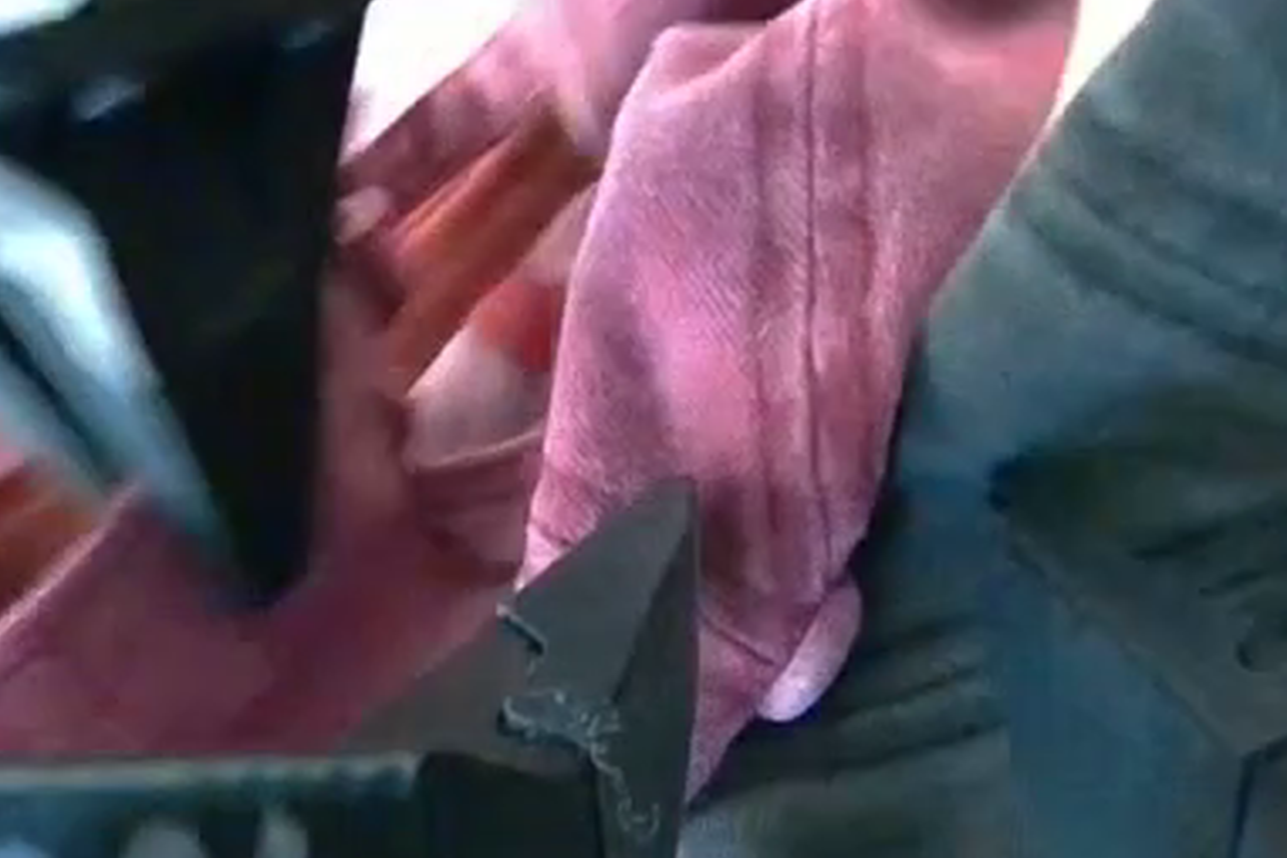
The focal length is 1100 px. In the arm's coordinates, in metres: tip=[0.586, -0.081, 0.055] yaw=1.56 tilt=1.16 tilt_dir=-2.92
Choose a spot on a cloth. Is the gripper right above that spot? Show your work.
Cloth: pixel (788, 173)
Spot straight below the gripper: (850, 532)
Gap right in the picture ≈ 0.006 m, after correcting for the viewing angle (in raw pixels, the point is left of the landing spot)
Gap up in the picture ≈ 0.027 m
Picture right, in the arm's axes = (cos(yaw), sin(yaw)) = (cos(1.56), sin(1.56)) = (0.011, 1.000)
Picture up, in the arm's axes = (-sin(yaw), cos(yaw)) = (-1.000, 0.011)
Move = gap right * picture right + gap up * picture up = 0.006 * (0.011, 1.000) + 0.027 * (-1.000, 0.011) = (-0.027, 0.006) m
Goal = tip + move = (0.586, -0.081) + (-0.027, 0.006) = (0.559, -0.075) m
Distance to move = sqrt((-0.027)^2 + 0.006^2) = 0.028 m
Lined up (within 0.02 m)? 0.028 >= 0.02, so no
